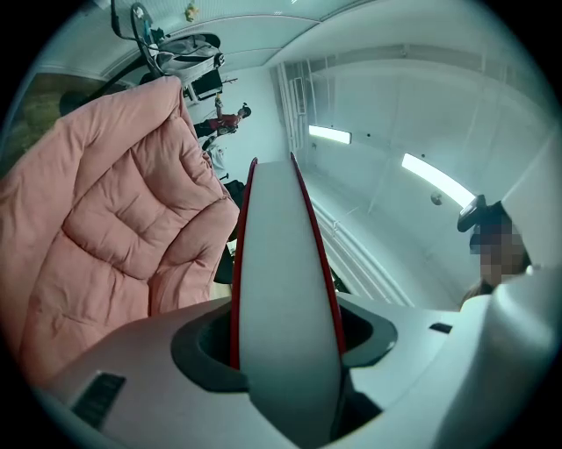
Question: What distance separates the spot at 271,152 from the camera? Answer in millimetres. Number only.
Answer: 3575

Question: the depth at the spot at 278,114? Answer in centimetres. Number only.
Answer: 290.4

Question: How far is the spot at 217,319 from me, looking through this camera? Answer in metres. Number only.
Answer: 0.066

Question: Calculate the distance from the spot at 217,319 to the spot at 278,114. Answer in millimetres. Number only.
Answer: 4143

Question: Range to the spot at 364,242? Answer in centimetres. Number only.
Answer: 202.2

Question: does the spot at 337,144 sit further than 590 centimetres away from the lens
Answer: no

